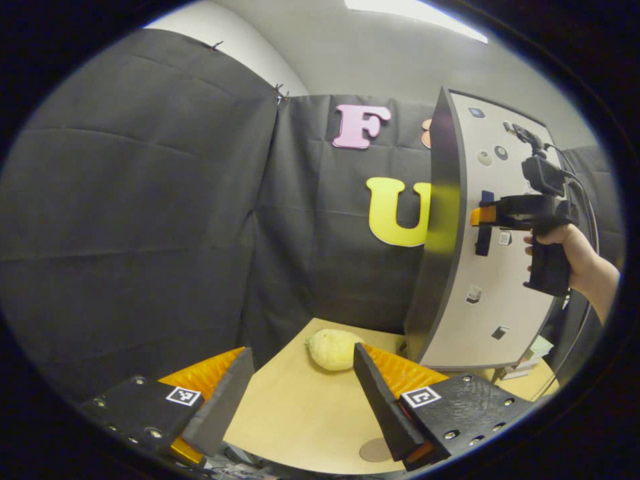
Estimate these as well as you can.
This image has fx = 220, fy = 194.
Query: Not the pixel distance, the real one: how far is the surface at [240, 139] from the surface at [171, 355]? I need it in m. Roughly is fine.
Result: approximately 1.07 m
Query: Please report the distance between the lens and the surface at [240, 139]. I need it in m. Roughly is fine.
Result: approximately 0.82 m
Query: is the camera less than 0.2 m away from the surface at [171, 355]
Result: no
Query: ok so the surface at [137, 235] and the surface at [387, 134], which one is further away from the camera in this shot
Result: the surface at [387, 134]
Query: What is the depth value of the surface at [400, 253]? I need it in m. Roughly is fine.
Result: approximately 0.83 m
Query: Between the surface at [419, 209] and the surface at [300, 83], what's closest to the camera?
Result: the surface at [419, 209]
